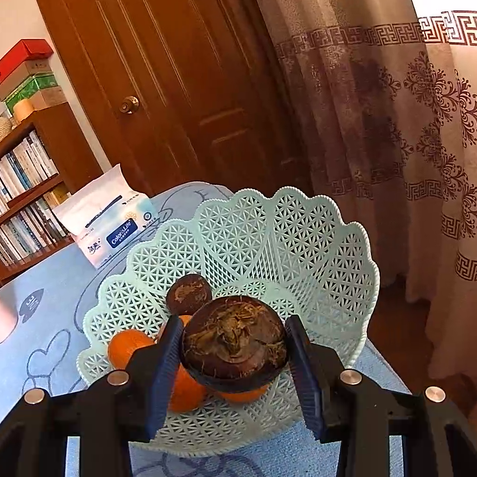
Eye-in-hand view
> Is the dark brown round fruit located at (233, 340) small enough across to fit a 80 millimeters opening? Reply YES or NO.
YES
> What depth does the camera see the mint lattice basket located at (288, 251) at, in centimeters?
Roughly 23.8 centimeters from the viewpoint.
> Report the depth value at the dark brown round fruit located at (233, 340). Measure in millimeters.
Close to 100 millimeters.
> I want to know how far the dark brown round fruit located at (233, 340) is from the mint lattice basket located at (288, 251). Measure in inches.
approx 5.8 inches
